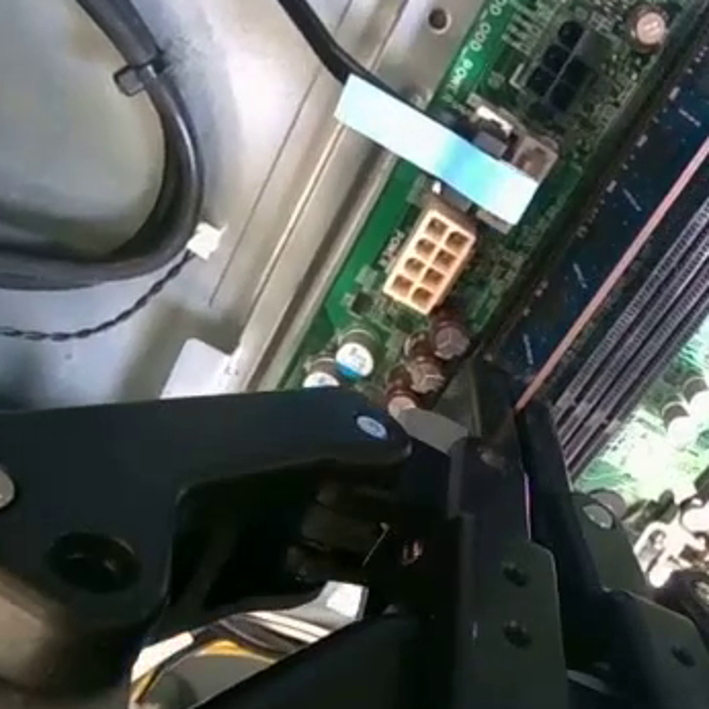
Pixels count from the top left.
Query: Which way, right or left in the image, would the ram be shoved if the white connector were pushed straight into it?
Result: Right
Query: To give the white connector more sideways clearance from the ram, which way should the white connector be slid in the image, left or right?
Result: Left
